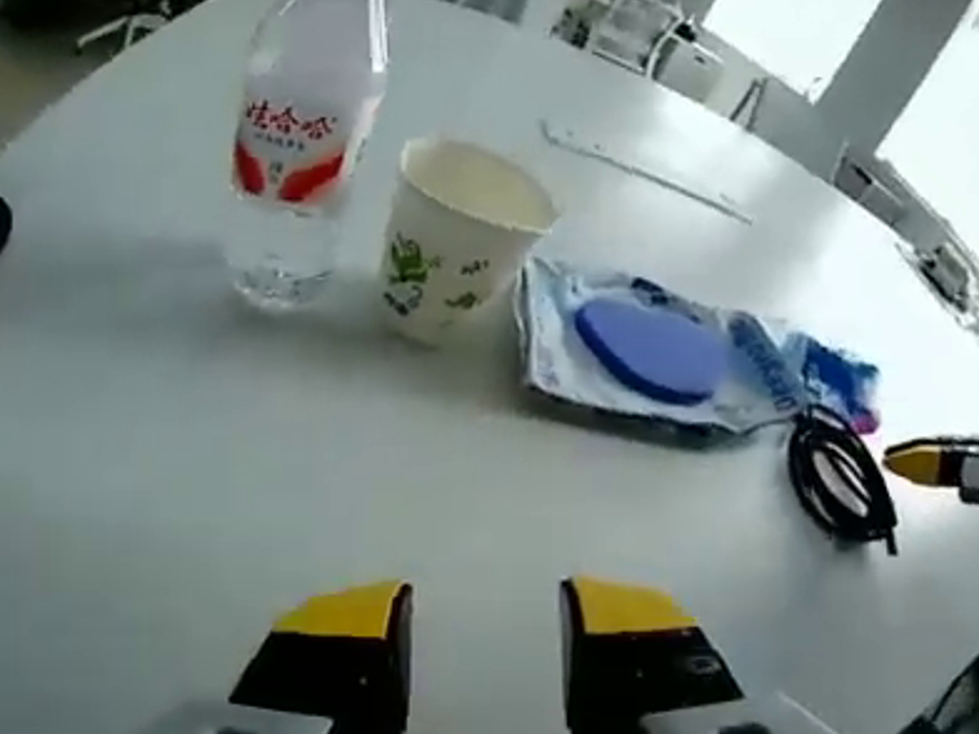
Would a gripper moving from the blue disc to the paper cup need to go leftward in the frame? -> yes
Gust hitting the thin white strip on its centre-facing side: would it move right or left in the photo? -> right
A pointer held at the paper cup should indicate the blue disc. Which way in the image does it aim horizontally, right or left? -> right
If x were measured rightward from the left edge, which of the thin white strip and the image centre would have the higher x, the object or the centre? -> the object
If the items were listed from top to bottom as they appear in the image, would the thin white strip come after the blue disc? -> no
